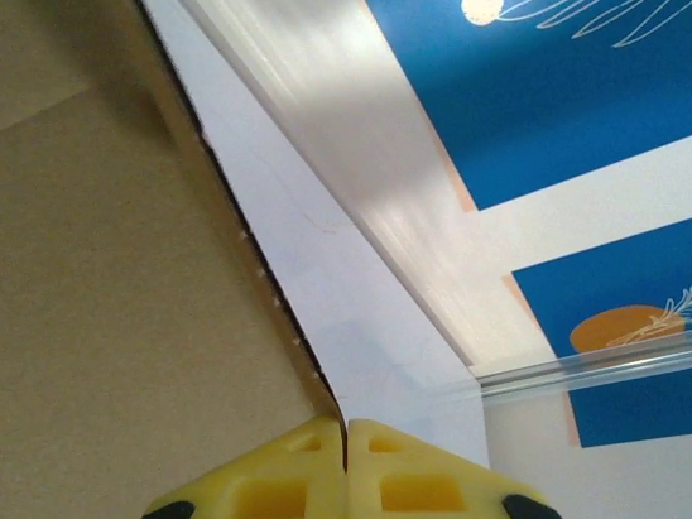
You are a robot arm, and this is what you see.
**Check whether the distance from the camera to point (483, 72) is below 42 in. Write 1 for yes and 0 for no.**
1

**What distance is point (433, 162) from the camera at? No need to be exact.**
22 in.

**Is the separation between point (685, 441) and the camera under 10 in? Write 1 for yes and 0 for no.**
0

